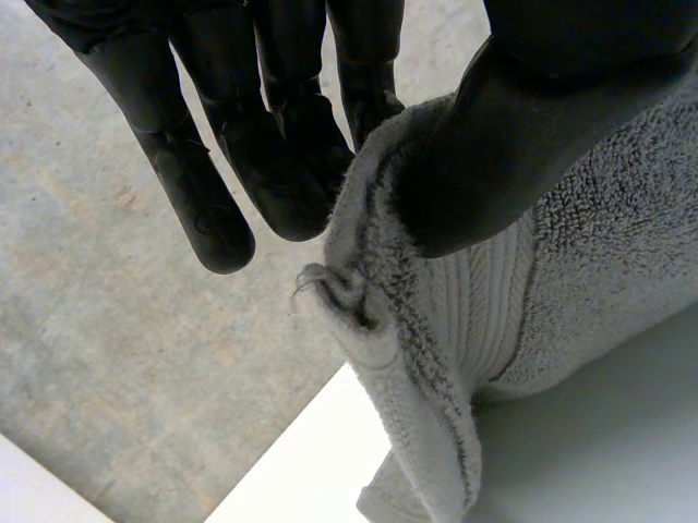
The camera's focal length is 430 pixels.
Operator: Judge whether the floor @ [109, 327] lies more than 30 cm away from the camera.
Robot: yes
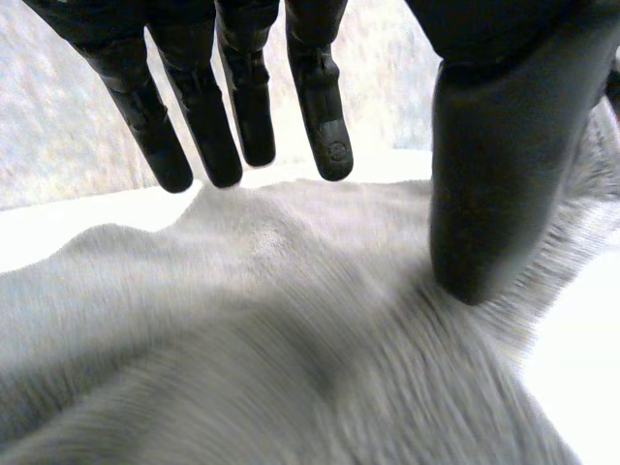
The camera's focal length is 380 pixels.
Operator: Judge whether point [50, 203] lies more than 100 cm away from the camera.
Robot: no
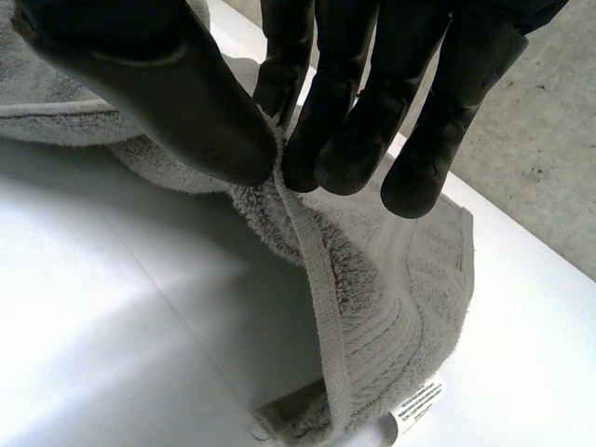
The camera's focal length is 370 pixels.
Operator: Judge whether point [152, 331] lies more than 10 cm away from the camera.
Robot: yes
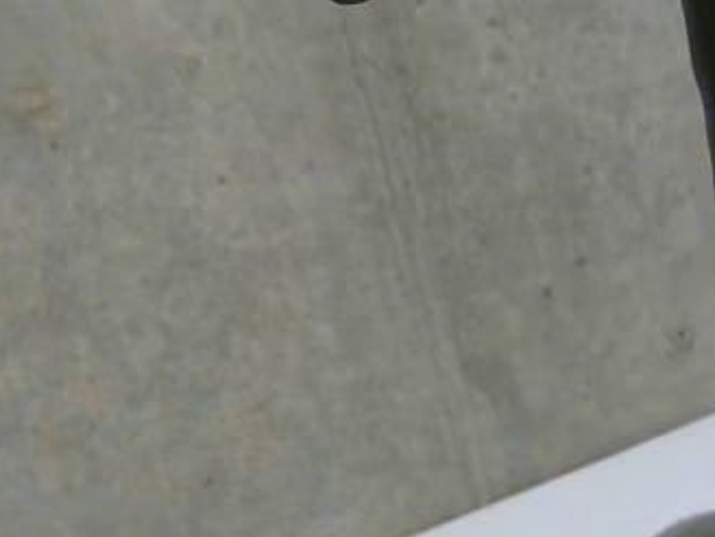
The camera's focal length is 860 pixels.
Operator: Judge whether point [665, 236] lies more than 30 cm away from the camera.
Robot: yes
